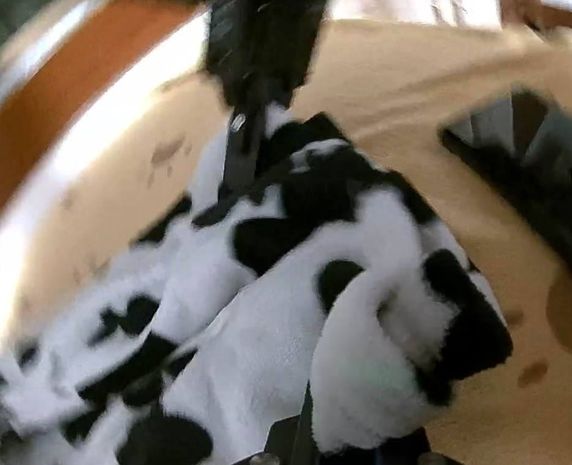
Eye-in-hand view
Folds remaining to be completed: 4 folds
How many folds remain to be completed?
There are 4 folds remaining to be completed.

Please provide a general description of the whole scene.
A soft white fabric item with black spots lies bunched and folded across a tan surface with scattered darker markings. A black mechanical part reaches down to it from the top, and further dark parts are visible at the bottom edge. A dark grey and black object is at the right, and a reddish-brown area appears in the upper left.

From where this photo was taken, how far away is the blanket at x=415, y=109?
233 millimeters

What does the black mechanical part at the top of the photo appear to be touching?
White fabric with black spots

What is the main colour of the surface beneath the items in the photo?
Tan

